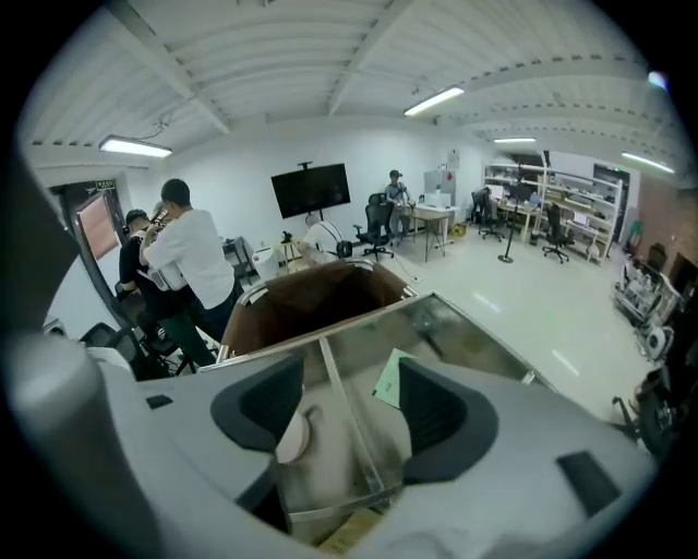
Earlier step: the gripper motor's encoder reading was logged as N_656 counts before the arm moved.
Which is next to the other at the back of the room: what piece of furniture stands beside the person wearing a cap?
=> A table is next to the person wearing a cap.
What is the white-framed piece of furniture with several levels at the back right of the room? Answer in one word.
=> Shelf
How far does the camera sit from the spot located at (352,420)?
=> 0.15 metres
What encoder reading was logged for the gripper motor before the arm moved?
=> N_656 counts
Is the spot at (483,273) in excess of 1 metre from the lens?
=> Yes
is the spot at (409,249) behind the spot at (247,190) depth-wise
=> Yes
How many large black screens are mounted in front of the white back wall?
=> There is one large black screen in front of the back wall.
